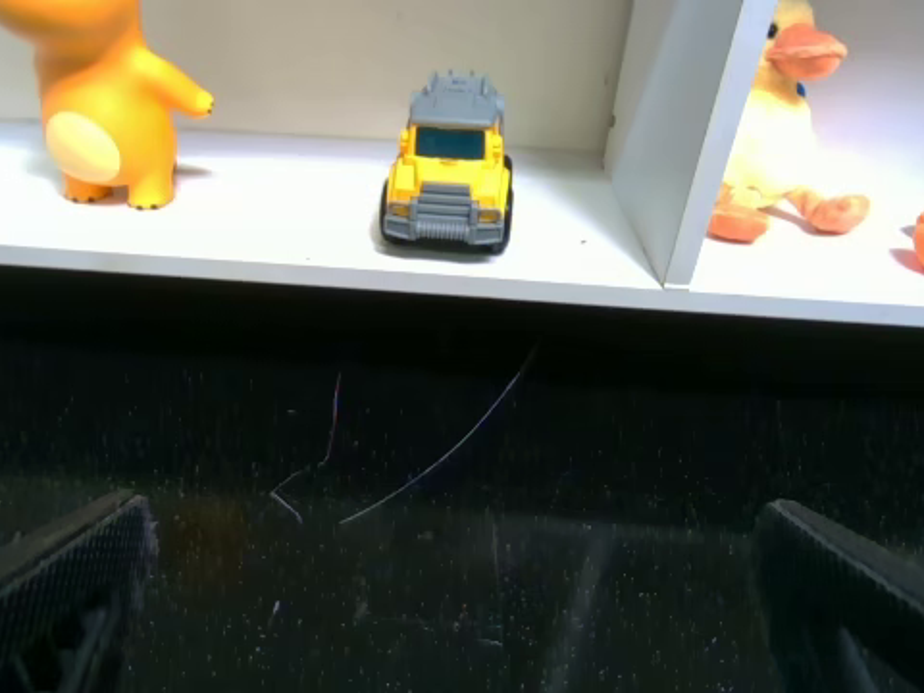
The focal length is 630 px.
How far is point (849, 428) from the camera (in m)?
0.359
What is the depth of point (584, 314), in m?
0.449
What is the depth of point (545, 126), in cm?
43.4
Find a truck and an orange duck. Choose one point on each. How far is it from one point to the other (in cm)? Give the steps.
Truck: pixel (451, 170), depth ≈ 28.3 cm
Orange duck: pixel (102, 97), depth ≈ 30.9 cm
Offset across the image ≈ 17.8 cm
Depth offset = 30.9 - 28.3 = 2.6 cm
Straight-line distance = √(offset across the image² + depth offset²) = √(17.8² + 2.6²) = 18.0 cm
